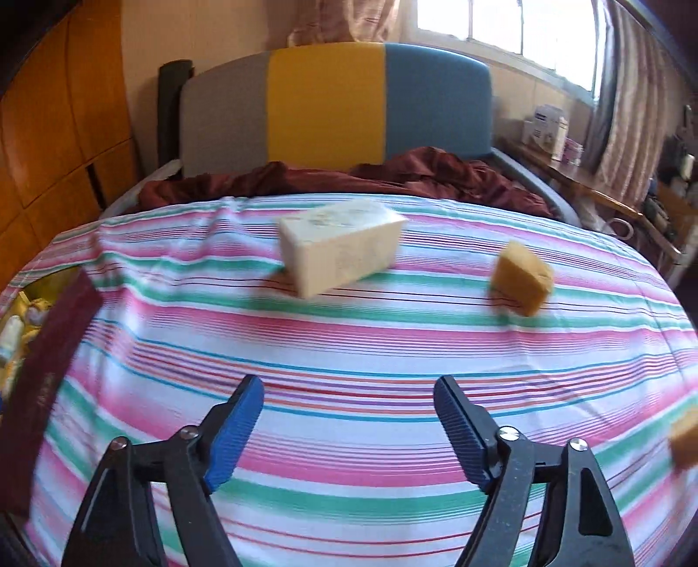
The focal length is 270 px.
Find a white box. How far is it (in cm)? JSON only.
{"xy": [338, 244], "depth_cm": 18.7}
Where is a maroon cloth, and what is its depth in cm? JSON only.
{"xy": [425, 172], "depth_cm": 45.1}
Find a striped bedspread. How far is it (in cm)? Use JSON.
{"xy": [347, 473], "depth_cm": 11.8}
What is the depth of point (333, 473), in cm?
11.7
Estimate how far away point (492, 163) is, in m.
0.699
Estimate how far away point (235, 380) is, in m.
0.153
